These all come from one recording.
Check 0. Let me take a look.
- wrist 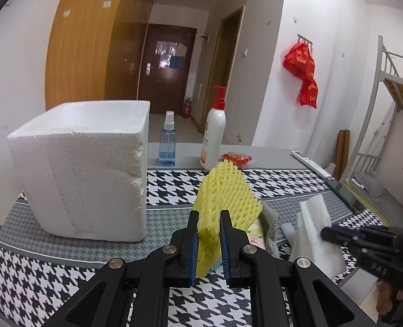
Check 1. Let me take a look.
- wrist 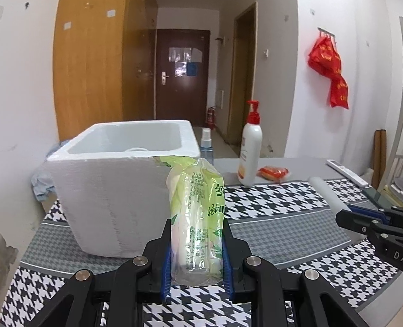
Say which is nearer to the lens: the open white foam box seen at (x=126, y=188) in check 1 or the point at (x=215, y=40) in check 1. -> The open white foam box seen at (x=126, y=188) in check 1.
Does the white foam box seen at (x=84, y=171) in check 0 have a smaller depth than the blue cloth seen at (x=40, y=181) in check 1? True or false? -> True.
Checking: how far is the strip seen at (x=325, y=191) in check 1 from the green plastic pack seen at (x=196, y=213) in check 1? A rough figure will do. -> Approximately 0.2 m.
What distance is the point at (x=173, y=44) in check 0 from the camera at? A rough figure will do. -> Approximately 3.0 m.
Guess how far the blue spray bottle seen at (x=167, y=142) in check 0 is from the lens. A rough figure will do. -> Approximately 0.4 m.
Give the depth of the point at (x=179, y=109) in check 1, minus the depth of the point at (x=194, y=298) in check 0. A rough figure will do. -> 3.6 m.
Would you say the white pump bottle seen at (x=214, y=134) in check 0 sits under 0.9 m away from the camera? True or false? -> True.
